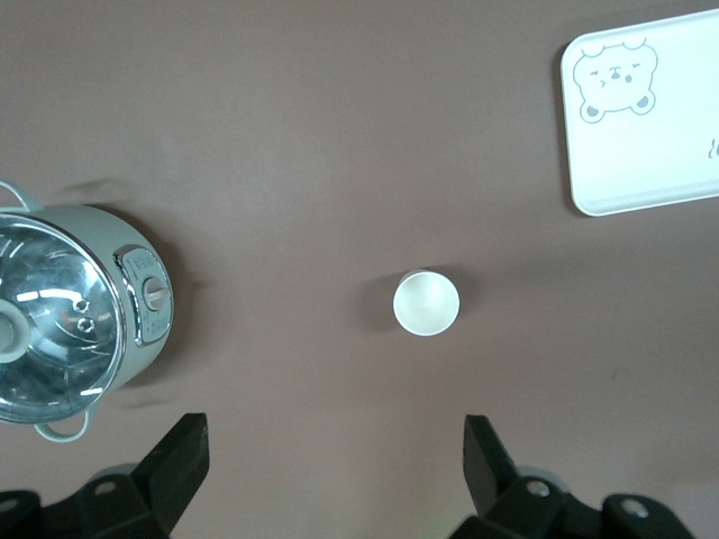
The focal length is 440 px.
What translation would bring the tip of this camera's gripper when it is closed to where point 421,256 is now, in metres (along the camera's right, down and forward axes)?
(0.089, -0.086, 0.421)

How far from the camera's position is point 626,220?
569 mm

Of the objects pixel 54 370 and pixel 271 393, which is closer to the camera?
pixel 54 370

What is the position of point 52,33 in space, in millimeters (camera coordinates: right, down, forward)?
(-392, -305, 546)

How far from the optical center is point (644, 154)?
55.2cm

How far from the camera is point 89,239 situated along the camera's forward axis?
0.472 metres

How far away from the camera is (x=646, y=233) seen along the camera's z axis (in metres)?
0.571

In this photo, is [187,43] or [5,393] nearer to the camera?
[5,393]

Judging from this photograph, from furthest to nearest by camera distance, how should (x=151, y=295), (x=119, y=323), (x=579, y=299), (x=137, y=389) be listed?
(x=137, y=389)
(x=579, y=299)
(x=151, y=295)
(x=119, y=323)

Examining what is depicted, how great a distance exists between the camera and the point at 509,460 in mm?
120

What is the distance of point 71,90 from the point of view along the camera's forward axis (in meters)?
0.558

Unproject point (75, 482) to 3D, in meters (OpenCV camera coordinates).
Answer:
(-0.440, 0.318, 0.661)

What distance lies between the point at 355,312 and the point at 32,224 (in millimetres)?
384

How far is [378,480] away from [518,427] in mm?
220

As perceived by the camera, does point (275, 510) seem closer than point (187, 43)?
No

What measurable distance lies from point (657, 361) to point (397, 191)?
1.420ft

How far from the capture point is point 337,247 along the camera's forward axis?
0.586 metres

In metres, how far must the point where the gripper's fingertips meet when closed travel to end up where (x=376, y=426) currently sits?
0.493

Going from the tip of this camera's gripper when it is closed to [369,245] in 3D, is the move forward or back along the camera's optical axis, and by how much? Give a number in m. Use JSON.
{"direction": "forward", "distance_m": 0.420}

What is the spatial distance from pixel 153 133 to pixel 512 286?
0.518 m

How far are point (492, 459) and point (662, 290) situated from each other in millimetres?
594

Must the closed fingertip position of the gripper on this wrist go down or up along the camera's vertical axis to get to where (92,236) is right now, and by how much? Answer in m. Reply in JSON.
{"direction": "up", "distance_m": 0.105}

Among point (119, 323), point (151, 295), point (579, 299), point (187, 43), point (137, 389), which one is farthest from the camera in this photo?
point (137, 389)

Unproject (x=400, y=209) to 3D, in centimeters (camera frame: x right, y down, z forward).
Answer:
(4.9, -8.6, 57.5)

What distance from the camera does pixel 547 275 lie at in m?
0.585

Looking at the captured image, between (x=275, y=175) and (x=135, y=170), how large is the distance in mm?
188

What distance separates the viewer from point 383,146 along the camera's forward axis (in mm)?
561
